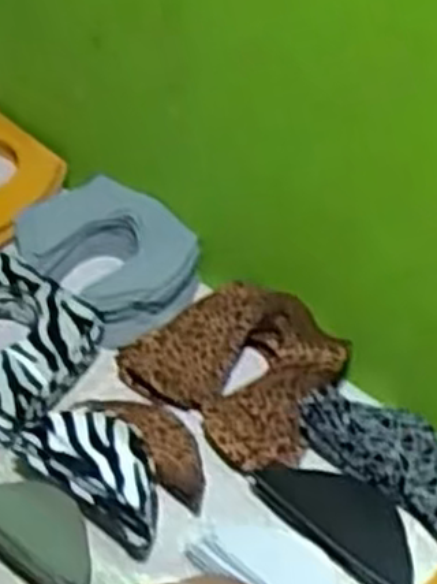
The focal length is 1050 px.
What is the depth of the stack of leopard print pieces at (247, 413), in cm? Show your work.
Endpoints: (143, 336), (301, 459)
Physical size ≈ 16.1 cm
Apparent size = √((301 − 143)² + (459 − 336)²) = 200 px
Distance from the camera = focal length × physical size / apparent size = 1050 × 16.1 / 200 = 84.5 cm
